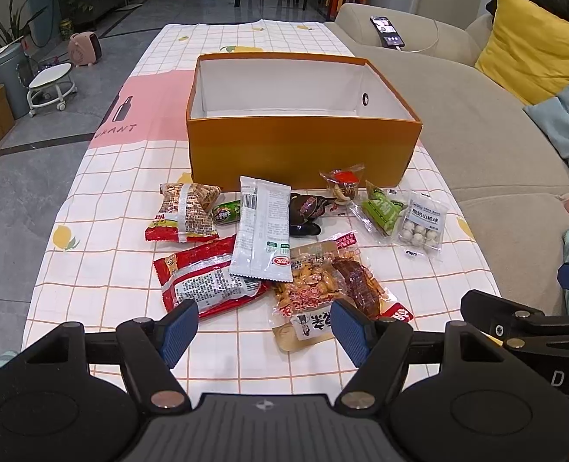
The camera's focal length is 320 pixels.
Prompt: Is it the case that the small red-topped bag seen at [343, 188] lies farther from the camera than the peanut bag seen at [185, 217]? Answer yes or no.
Response: Yes.

Prompt: quick q: the yellow-and-red mixed pack seen at [322, 286] under 600 millimeters from the cam? Answer yes or no.
Response: Yes.

Prompt: what is distance of the red packet seen at [204, 281] to the camera
Answer in mm. Answer in a sentence.
Response: The camera is 304 millimeters from the red packet seen at [204, 281].

Prompt: how far away is the dark wrapped snack seen at [306, 211] from the camera in this shot
Answer in mm. Tell me briefly.
Response: About 369 millimeters from the camera.

Prompt: How far do you reckon the dark wrapped snack seen at [306, 211] is from the red packet seen at [204, 281] (mm)? Tell me briefly.
Response: approx 140 millimeters

Prompt: Can you tell how far the checked tablecloth seen at [89, 268] is from the camera (mm)? Answer in a sentence.
Response: Its depth is about 325 millimeters.

Prompt: Checking: how far is the white long pouch seen at [265, 227] from my camera right now (mm)? Answer in a sentence.
Response: It's 345 millimeters away.

